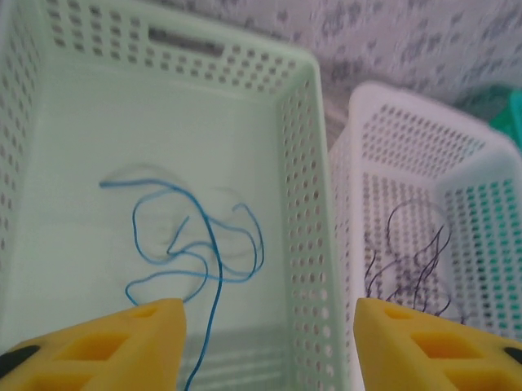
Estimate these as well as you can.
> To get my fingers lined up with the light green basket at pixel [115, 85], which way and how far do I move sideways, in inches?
Approximately 6 inches left.
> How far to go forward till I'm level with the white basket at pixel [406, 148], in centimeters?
Around 31 centimeters forward.
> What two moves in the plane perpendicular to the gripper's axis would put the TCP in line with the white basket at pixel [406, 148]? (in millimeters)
Move the gripper 169 millimeters right and 44 millimeters down.
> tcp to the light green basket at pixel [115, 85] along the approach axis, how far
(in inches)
10 inches.
